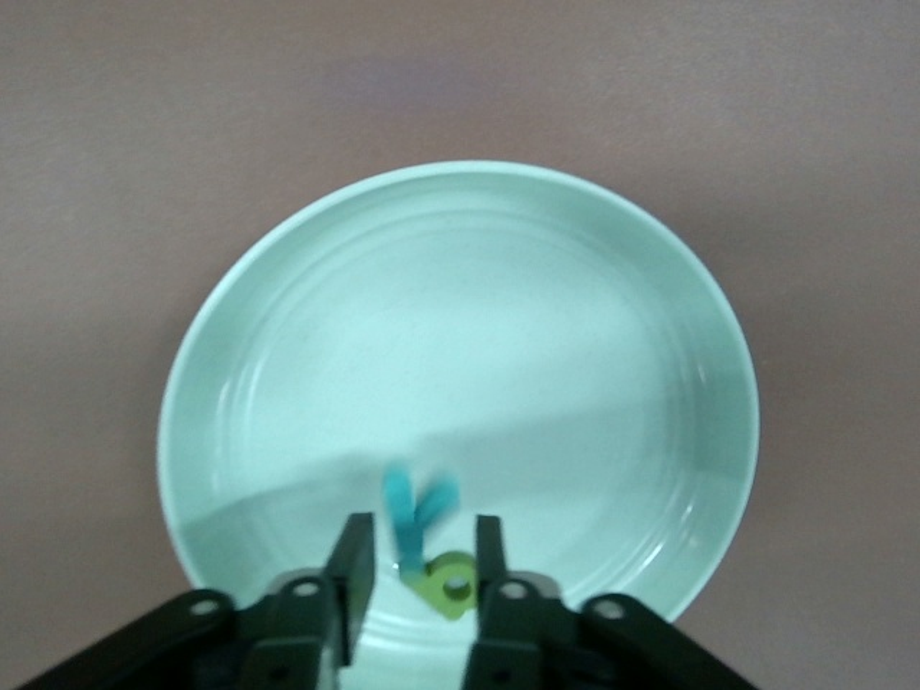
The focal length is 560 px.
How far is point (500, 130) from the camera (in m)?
0.18
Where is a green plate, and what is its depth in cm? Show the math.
Location: (575, 288)
Opposite edges: (163, 512), (741, 330)
Apparent size = √((741 − 163)² + (512 − 330)²) = 606 px
True size ≈ 19.3 cm
Distance from the camera = focal length × true size ÷ apparent size = 560 × 19.3 ÷ 606 = 17.8 cm
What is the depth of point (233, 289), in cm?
16.1
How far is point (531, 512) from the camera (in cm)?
21.3
